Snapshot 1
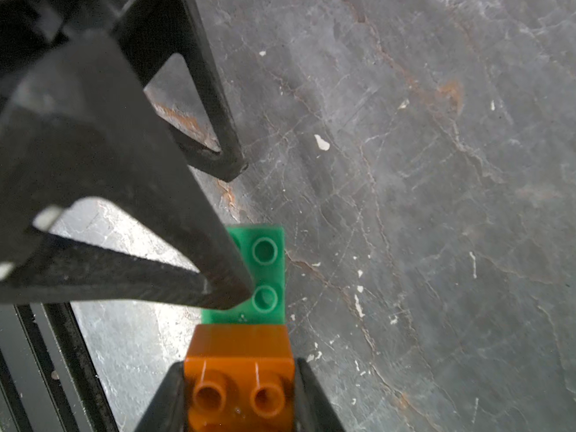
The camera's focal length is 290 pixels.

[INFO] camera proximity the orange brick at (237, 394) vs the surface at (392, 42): the orange brick at (237, 394)
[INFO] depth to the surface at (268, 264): 0.107 metres
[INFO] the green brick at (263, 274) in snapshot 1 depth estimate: 0.108 metres
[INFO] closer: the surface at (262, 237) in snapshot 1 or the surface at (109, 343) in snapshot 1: the surface at (262, 237) in snapshot 1
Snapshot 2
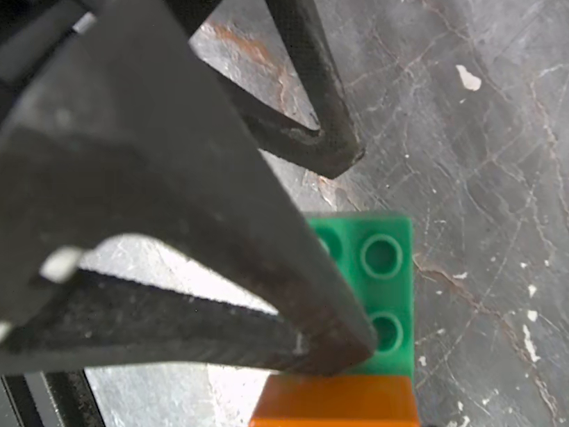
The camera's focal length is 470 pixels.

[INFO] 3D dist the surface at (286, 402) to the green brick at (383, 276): 0.032 metres
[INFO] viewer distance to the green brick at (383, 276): 0.105 metres
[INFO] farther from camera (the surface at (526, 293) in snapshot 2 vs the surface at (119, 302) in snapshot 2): the surface at (526, 293) in snapshot 2
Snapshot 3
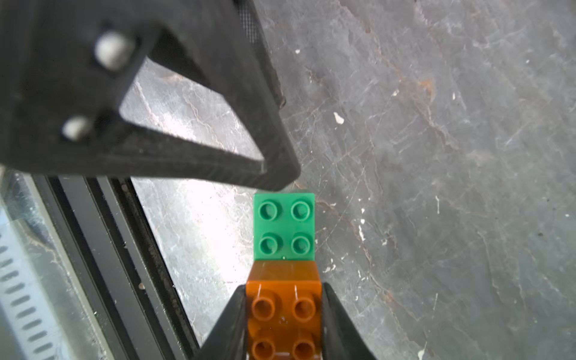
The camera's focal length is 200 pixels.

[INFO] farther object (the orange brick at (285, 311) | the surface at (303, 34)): the surface at (303, 34)
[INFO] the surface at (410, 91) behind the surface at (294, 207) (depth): 0.073 metres
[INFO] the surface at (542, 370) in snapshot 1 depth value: 0.212 metres
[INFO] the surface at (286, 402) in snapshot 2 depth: 0.093 metres
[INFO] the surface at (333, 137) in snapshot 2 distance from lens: 0.140 metres
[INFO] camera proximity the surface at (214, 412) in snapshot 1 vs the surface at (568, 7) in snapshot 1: the surface at (214, 412) in snapshot 1
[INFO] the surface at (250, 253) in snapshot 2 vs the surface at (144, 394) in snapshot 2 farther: the surface at (144, 394) in snapshot 2
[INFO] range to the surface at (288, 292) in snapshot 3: 0.083 metres
